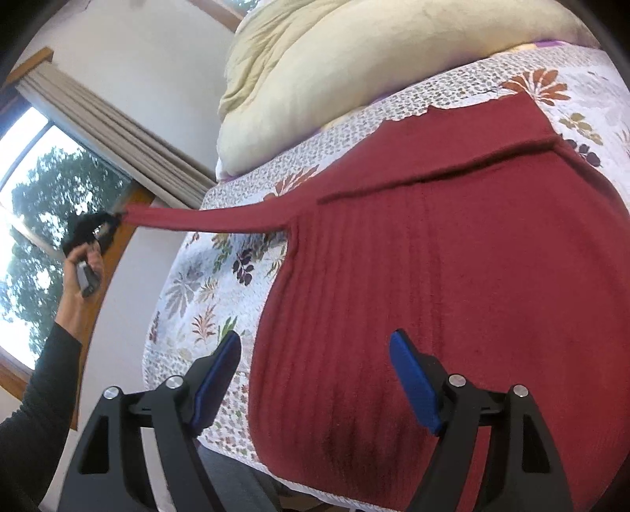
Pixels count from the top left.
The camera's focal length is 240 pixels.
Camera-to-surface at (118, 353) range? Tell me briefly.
87.0 centimetres, roughly.
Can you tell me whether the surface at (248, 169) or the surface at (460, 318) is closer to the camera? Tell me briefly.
The surface at (460, 318), it seems.
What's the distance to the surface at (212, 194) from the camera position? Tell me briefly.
About 85.1 centimetres.
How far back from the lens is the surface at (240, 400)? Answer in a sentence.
The surface at (240, 400) sits about 29.7 centimetres away.
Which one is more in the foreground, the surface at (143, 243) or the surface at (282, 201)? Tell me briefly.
Looks like the surface at (282, 201).
